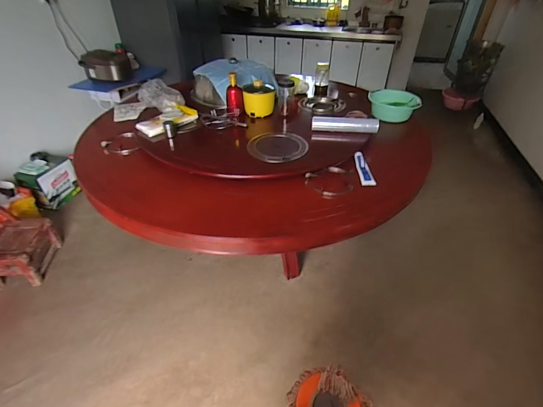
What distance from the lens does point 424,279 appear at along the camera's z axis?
157.3 centimetres

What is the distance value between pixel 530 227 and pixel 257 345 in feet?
5.852

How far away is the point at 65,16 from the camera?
1906 millimetres

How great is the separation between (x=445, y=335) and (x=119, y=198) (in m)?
1.513

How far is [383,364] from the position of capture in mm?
1401

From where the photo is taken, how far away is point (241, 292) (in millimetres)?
1614

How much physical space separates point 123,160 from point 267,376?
112.1 cm

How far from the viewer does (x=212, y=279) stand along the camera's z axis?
5.519ft

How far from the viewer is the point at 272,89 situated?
1.515 m

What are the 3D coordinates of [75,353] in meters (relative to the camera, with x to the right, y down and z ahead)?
(-0.903, 0.691, 1.392)

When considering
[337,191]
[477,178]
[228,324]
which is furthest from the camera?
[477,178]

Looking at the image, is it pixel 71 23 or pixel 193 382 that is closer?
pixel 193 382

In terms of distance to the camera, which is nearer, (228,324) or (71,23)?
(228,324)

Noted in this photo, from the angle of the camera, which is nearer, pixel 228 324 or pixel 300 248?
pixel 300 248

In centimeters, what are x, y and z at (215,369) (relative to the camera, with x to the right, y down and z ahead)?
(-24.5, 72.4, 132.2)

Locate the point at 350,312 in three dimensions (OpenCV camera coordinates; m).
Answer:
(0.403, 0.559, 1.549)

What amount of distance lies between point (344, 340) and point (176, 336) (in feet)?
2.672

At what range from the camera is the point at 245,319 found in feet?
4.907

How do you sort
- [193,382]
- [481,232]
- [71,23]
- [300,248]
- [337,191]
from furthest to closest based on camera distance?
1. [71,23]
2. [481,232]
3. [193,382]
4. [337,191]
5. [300,248]

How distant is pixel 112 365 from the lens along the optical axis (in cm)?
134.9

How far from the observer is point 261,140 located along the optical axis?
129.6 centimetres

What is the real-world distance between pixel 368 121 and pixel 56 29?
1965mm

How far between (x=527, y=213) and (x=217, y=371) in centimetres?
211.1
